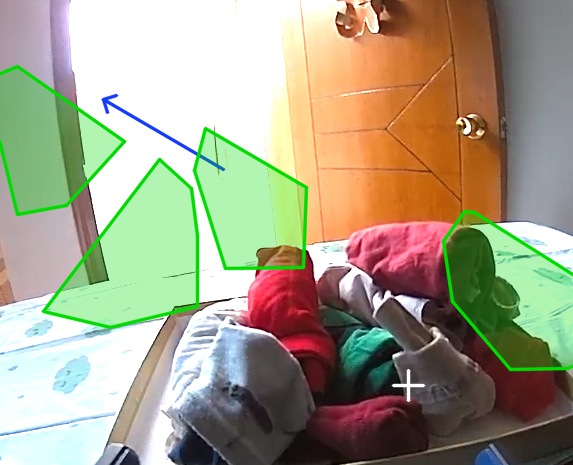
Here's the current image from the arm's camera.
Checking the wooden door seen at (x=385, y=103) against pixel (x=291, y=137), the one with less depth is the wooden door seen at (x=385, y=103).
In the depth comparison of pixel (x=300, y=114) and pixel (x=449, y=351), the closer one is pixel (x=449, y=351).
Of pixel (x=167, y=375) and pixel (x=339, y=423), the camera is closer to pixel (x=339, y=423).
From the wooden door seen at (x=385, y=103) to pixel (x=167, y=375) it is 39.9 inches.
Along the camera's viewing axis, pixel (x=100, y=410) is 11.5 inches out.
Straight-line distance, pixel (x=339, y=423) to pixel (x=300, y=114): 50.9 inches.
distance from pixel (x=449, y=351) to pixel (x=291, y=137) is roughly 52.0 inches
